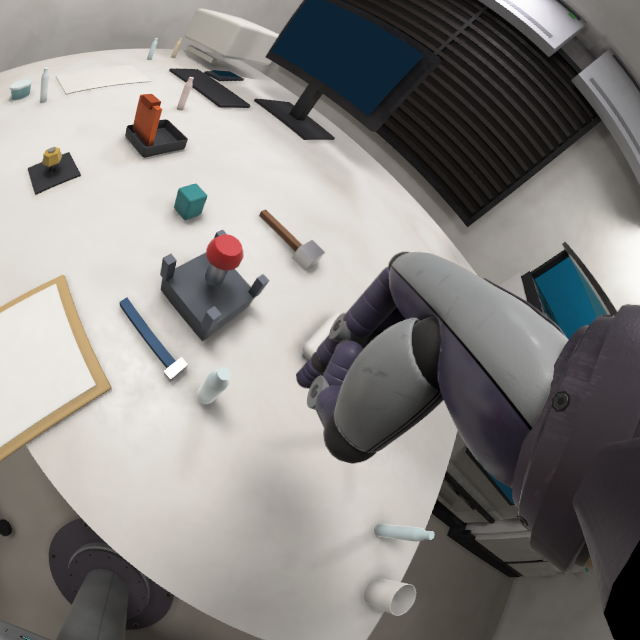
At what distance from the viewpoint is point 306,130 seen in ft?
3.472

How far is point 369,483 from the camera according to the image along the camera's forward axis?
47.2 centimetres

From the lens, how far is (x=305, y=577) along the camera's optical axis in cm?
31.8

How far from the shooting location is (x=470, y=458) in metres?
1.100

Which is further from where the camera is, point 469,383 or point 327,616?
point 327,616

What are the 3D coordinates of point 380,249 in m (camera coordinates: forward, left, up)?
(0.889, -0.202, 0.236)

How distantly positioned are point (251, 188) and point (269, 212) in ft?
0.318

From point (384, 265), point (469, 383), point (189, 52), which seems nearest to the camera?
point (469, 383)

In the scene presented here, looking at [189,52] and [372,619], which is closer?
[372,619]

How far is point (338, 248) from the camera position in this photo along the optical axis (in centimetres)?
75.7

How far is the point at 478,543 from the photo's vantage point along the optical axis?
1367 millimetres

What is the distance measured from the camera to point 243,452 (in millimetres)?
384

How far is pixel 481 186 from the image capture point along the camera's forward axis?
6.195ft

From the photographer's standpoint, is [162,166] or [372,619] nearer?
[372,619]

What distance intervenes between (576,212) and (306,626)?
3012 millimetres

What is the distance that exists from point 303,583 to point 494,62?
3036 mm

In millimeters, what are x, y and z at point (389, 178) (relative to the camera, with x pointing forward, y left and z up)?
(1352, -382, 778)

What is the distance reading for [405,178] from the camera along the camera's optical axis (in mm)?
2316

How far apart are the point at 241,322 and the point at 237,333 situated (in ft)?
0.080

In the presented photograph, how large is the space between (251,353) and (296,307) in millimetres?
152

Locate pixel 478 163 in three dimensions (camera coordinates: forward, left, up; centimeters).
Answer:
(179.3, -132.9, 131.2)

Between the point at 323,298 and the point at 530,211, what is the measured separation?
239.8 cm

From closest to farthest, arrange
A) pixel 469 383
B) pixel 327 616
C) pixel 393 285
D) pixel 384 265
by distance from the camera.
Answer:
pixel 469 383
pixel 393 285
pixel 327 616
pixel 384 265
